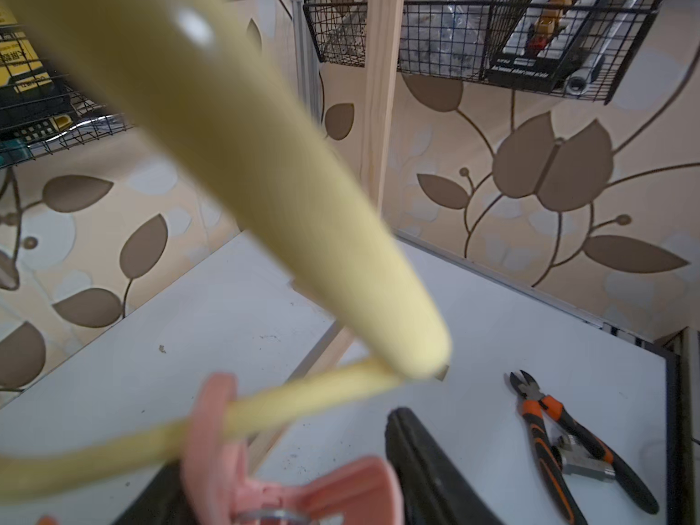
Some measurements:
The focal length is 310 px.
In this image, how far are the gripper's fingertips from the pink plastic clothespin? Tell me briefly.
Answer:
The gap from the gripper tips to the pink plastic clothespin is around 2 cm.
